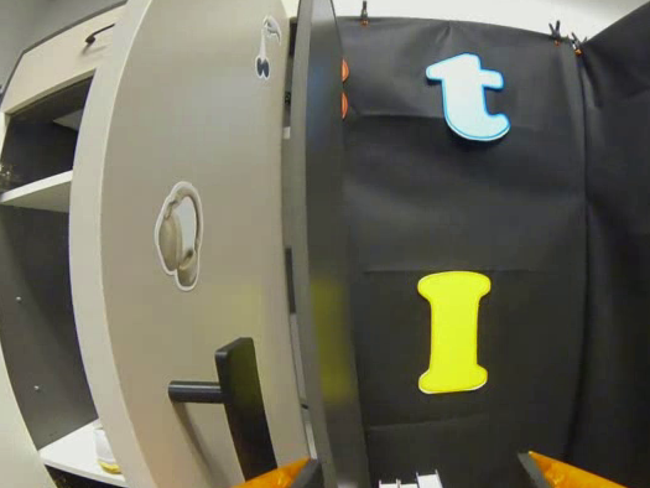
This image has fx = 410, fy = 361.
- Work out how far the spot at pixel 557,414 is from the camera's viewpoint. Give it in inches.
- 33.2 in
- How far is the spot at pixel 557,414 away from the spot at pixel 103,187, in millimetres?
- 1139 mm
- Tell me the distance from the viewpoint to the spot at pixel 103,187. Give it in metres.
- 0.116 m
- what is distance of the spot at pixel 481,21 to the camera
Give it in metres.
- 0.995 m
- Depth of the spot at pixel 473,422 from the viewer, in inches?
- 33.7 in
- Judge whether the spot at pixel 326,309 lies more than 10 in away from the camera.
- yes
